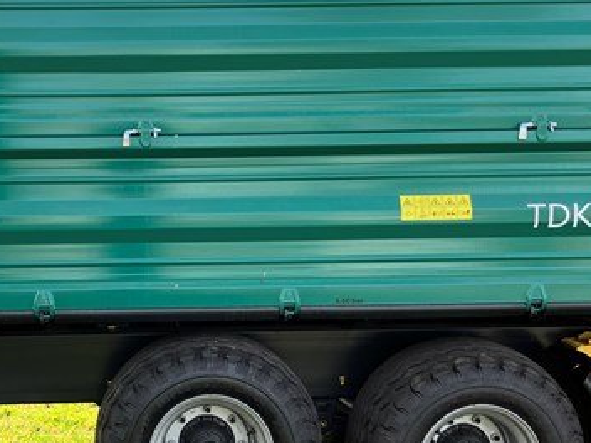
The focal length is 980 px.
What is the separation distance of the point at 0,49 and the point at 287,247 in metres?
1.41

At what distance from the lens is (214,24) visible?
4001 millimetres

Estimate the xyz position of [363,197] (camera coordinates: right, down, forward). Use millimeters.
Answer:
(271, -97, 4102)

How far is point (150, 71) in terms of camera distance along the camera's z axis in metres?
3.95

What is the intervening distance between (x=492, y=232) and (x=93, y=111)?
67.5 inches

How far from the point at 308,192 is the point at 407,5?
33.5 inches

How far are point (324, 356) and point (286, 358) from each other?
0.18 m

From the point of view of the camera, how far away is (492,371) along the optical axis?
429 centimetres

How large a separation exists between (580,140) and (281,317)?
1410 mm

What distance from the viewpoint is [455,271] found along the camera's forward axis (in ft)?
13.7

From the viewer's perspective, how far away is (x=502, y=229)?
4.21 metres

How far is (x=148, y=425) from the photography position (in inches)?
159

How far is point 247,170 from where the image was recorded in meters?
4.01

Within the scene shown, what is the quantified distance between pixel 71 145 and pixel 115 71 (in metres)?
0.35

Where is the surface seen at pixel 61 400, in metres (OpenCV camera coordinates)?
(-1.06, 0.81, 4.32)

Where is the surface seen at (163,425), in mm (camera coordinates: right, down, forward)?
(-560, 873, 4109)

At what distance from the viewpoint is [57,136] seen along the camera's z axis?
3.86m

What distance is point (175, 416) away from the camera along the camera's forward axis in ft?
13.6
